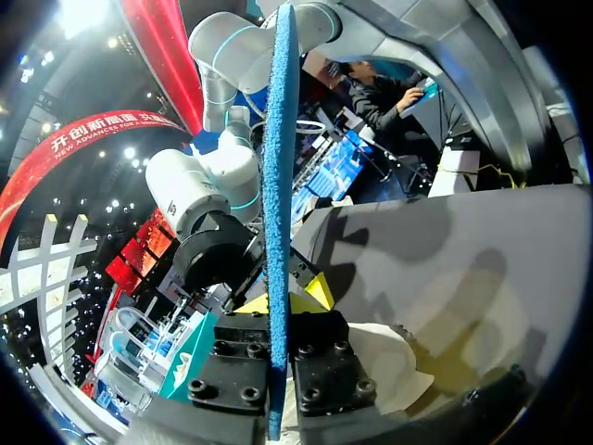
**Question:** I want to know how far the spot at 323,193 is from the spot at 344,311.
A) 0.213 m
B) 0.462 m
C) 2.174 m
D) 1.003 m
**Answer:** C

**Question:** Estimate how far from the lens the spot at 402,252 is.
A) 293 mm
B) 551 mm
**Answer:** A

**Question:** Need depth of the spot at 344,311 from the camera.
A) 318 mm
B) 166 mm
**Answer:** A

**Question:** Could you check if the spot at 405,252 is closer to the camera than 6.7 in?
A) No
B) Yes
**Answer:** A

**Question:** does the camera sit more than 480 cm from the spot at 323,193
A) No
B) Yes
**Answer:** A

